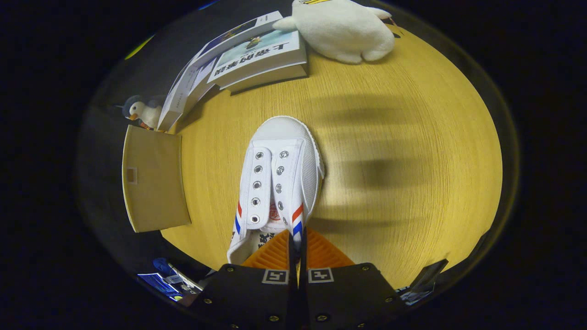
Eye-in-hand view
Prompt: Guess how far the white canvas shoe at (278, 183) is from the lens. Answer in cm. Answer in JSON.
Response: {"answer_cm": 13.9}

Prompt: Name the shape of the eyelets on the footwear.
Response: Round, like small rings.

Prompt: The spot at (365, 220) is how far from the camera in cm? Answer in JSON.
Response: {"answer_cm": 16.8}

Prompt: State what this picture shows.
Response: A fisheye view of a gripper at a white, unlaced shoe on a wooden table, with books and plush toys around the edge.

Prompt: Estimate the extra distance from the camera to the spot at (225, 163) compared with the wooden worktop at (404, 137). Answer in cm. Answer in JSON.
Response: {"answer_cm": 8.9}

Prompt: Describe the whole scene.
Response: A white shoe with red and blue stripes and no laces lies on a light wooden table, right in front of a black gripper with an orange part beneath it. Books and a white plush toy are at the far side of the table, and a small toy with a dark head sits near the left edge. The view is a round fisheye image with black corners.

